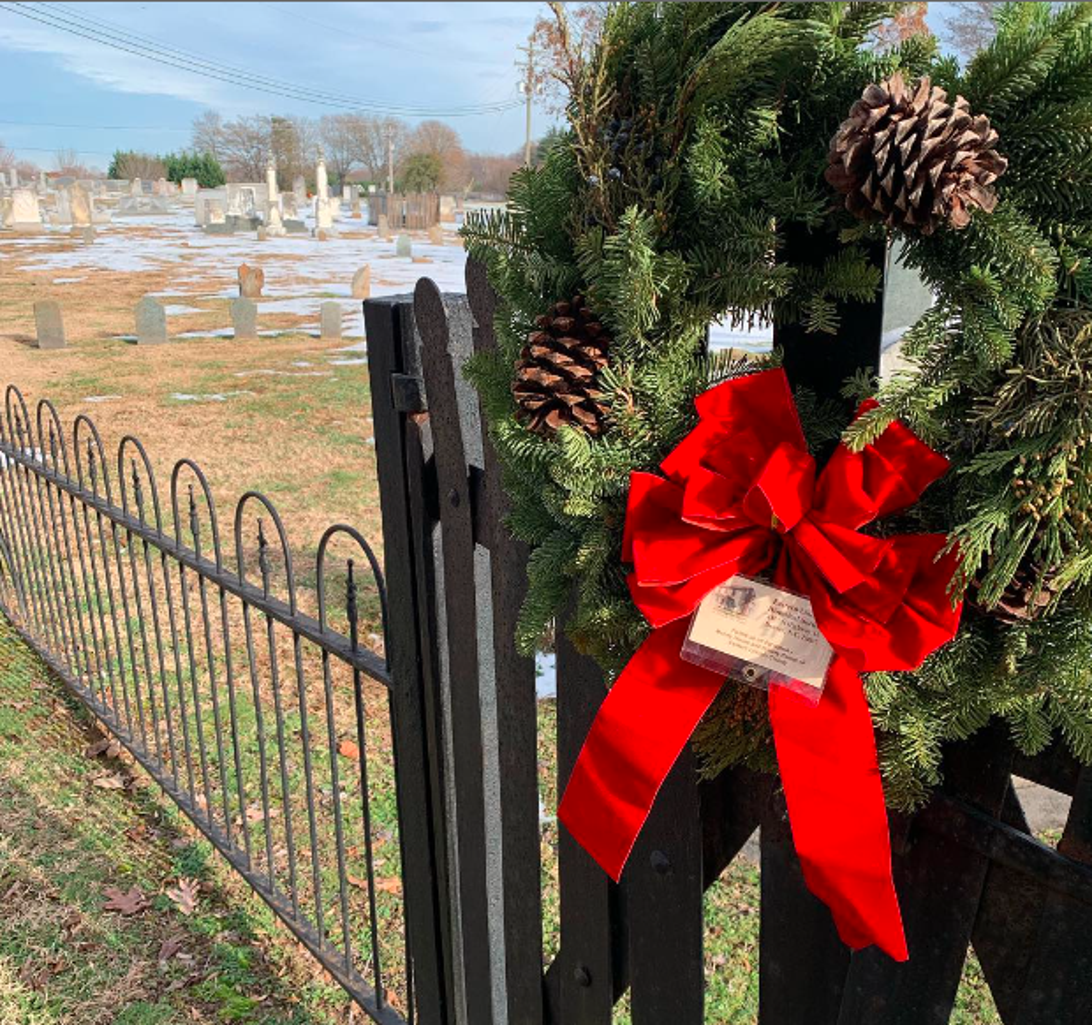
From this photo, how wide is the pine cone at (914, 157)?
approx. 3.9 inches

From this photo, how wide is the red bow?
approx. 7.6 inches

How long is the paper tag please?
approx. 3.6 inches

Roughly how long would you say the red bow is?
approx. 14.4 inches

Please compute the straight-line distance between the red bow at (855, 613) and the paper tag at (759, 636).
approx. 2.6 inches

